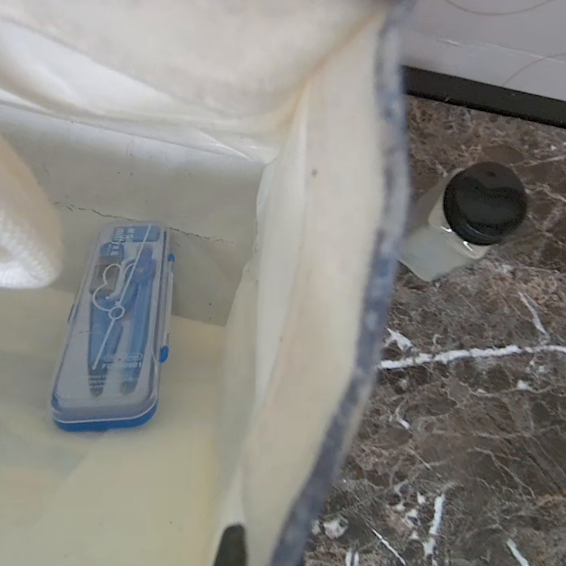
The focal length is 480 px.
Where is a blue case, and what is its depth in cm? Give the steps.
Location: (118, 320)
Endpoints: (69, 318), (167, 337)
Span in pixels = sqrt((167 - 69)**2 + (337 - 318)**2) = 100 px
Physical span ~ 5.5 cm
Depth = focal length * physical span / span in pixels = 480 * 5.5 / 100 = 26.4 cm
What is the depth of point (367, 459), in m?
0.343
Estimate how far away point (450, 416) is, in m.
0.352
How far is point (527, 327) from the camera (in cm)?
36.7
